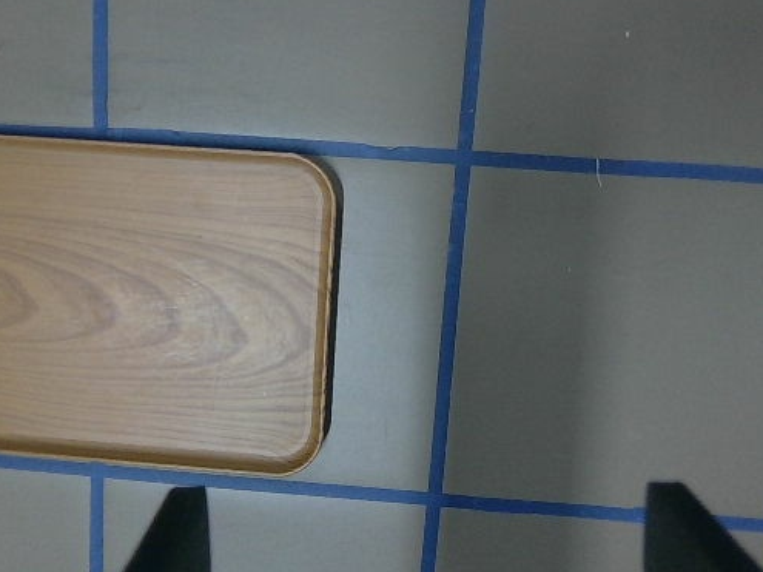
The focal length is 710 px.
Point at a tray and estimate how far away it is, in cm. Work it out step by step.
Position in the image: (100, 299)
Endpoints: (93, 459), (114, 144)
Span in the image = sqrt((114 - 93)^2 + (459 - 144)^2) = 316 px
Real span: about 22.6 cm
Distance from the camera = focal length * real span / span in the image = 710 * 22.6 / 316 = 50.8 cm
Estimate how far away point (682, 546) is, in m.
0.129
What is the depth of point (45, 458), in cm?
51.5
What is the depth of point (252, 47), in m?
0.467
